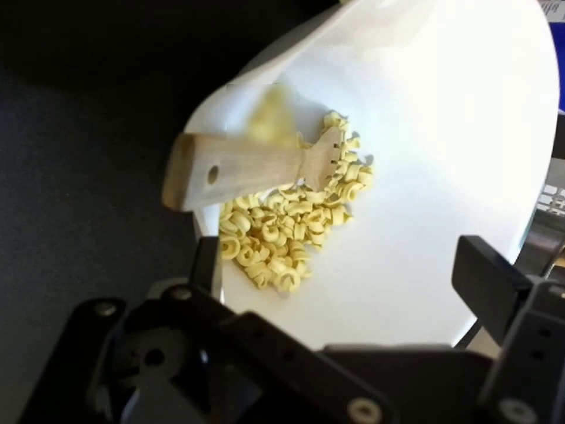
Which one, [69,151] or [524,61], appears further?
[524,61]

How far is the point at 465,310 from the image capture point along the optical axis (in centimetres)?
36.4

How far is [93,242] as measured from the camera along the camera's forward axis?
0.31 meters

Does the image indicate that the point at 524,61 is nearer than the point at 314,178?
Yes

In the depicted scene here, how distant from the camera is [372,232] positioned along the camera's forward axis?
1.351 feet

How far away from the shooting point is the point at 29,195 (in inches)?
10.82

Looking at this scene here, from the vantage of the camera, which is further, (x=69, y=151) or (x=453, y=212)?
(x=453, y=212)

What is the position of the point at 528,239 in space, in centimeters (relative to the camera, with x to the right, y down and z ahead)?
(26.0, 2.9, 47.3)

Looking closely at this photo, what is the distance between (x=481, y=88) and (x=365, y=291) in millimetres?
192

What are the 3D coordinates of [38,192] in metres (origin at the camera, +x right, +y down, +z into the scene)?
(-0.161, -0.013, 0.278)

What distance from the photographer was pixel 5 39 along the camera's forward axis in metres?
0.24

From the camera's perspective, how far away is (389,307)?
1.275ft

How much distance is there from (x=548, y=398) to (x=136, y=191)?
0.962 feet

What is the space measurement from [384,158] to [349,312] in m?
0.15

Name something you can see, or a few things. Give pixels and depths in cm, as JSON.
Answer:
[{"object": "white bowl", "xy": [469, 148], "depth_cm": 36.8}]

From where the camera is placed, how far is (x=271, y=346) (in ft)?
0.29

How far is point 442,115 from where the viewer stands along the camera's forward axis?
0.37 m

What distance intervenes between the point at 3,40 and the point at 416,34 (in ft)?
0.88
